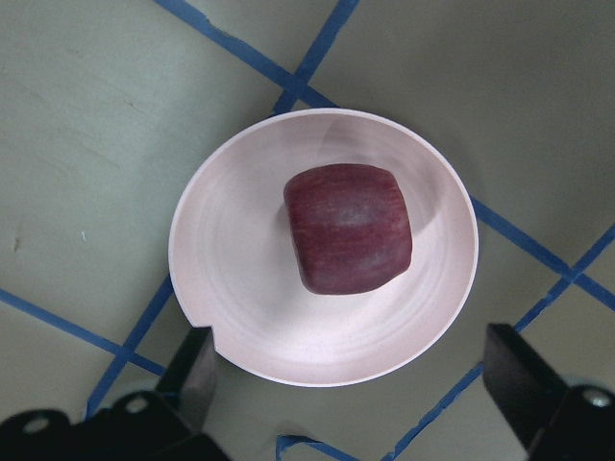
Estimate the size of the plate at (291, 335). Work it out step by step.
Actual size ≈ 19.2 cm
Edges: (169, 247), (477, 247)
Size in pixels = 477 - 169 = 308 px
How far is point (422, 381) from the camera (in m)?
0.36
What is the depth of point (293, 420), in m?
0.37
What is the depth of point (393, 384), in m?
0.36
